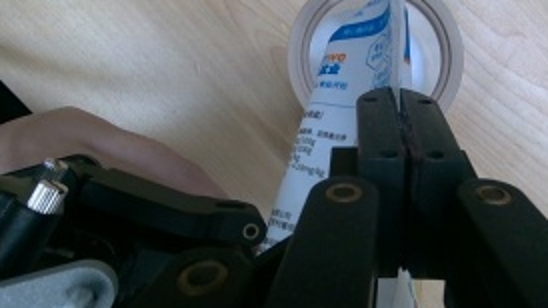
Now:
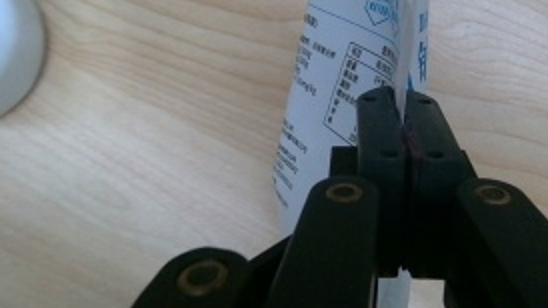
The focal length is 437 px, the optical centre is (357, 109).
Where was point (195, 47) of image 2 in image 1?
[508, 127]
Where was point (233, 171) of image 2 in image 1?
hidden
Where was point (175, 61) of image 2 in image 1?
[492, 132]
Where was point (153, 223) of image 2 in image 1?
hidden
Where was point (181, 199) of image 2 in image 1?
hidden
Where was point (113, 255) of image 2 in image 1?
hidden
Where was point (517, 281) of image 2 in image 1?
on the gripper
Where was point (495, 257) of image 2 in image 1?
on the gripper
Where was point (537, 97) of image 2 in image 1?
out of view
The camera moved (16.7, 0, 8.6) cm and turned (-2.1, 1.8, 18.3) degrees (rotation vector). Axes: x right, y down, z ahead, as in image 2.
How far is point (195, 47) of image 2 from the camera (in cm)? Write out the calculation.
Match in image 1: (508, 127)
Lens distortion: small
With the camera's turn undone = (508, 127) rotated by (2.1, -1.8, -18.3) degrees = (489, 65)
Disparity in x = 489 - 195 = 294 px
Pixels from centre = 489 - 357 = 132 px
Depth = (focal length * move right - pixels from centre * move ahead) / disparity = (437 * 16.7 - 132 * 8.6) / 294 = (7297.9 - 1135.2) / 294 = 6162.7 / 294 = 21.0 cm
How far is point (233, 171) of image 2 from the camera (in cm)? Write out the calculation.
Match in image 1: hidden, so can't triangulate
Estimated depth: about 21.0 cm
